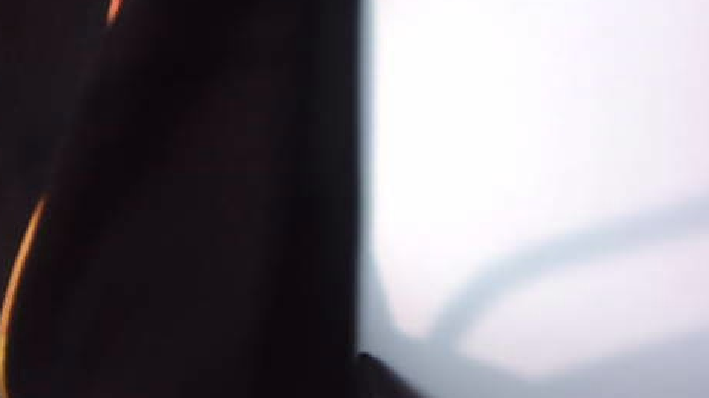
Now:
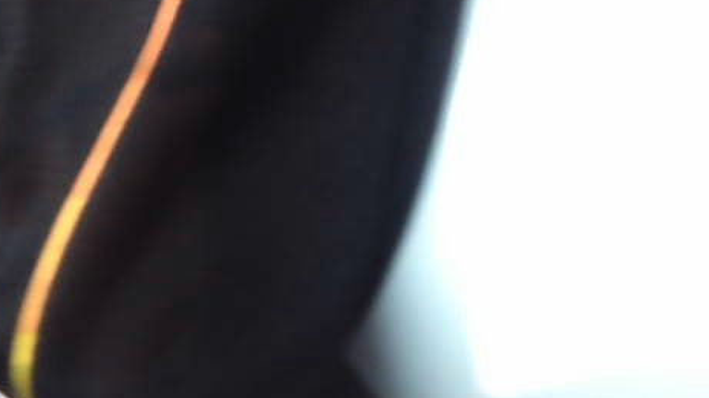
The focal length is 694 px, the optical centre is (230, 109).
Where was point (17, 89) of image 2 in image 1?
out of view
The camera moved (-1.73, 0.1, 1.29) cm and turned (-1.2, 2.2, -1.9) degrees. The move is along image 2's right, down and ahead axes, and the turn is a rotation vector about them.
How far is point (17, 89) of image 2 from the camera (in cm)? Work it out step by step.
Match in image 1: out of view, so can't triangulate
Estimated depth ≈ 14.8 cm
